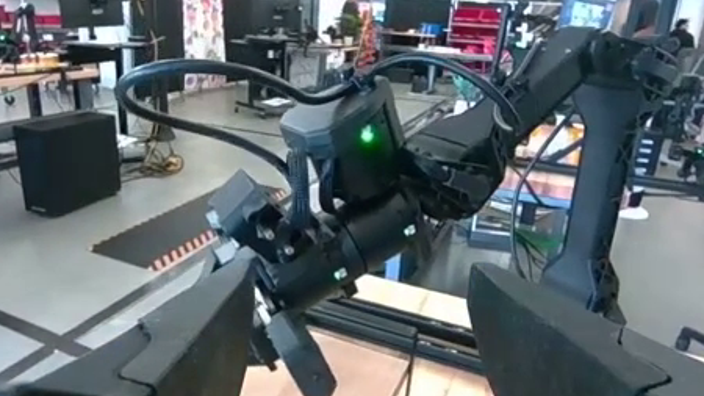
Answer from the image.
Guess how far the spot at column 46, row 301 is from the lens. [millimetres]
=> Close to 2256 millimetres.
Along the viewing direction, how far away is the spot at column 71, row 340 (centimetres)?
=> 200 centimetres, roughly.
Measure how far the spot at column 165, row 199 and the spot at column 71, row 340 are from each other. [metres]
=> ~1.65 metres
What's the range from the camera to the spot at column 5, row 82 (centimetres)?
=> It's roughly 295 centimetres from the lens.
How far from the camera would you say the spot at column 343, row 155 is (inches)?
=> Somewhere near 13 inches.
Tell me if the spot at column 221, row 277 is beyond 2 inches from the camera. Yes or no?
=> Yes
